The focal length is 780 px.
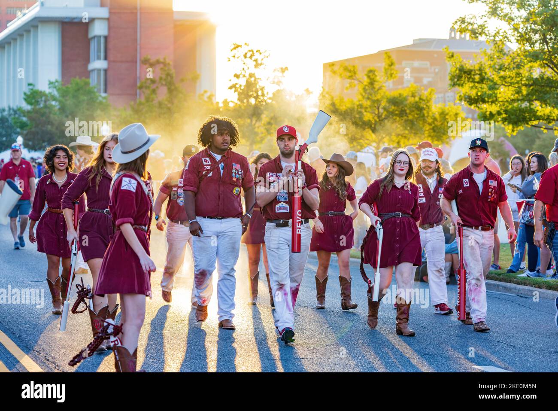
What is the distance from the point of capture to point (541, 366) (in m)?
6.84

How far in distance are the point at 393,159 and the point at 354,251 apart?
9036 mm

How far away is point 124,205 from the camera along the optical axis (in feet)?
18.2

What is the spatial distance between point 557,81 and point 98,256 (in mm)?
13648

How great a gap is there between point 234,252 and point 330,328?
138 centimetres

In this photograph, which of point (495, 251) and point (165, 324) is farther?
point (495, 251)

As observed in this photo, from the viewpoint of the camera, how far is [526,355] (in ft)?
24.1

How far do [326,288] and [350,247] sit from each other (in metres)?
1.79

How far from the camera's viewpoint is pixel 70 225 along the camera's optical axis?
7566mm

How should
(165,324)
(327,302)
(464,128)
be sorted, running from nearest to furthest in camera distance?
1. (165,324)
2. (327,302)
3. (464,128)

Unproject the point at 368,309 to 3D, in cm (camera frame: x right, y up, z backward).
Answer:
(106, -123, -928)

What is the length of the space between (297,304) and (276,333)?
2.11 metres

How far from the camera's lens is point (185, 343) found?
7.74 metres

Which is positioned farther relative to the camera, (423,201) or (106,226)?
(423,201)

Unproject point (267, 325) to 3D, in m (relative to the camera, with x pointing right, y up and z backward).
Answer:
(-0.13, -1.36, -8.88)

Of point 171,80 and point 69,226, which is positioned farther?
point 171,80

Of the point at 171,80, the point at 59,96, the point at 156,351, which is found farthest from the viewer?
the point at 59,96

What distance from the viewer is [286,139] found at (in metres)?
7.99

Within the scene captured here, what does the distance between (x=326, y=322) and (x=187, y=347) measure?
209 centimetres

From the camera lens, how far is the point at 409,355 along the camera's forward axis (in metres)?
7.29

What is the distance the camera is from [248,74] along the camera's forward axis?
3152cm

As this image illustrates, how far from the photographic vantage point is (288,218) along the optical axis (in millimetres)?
8117

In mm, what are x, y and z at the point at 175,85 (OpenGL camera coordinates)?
(-6076, 7045, -45812)
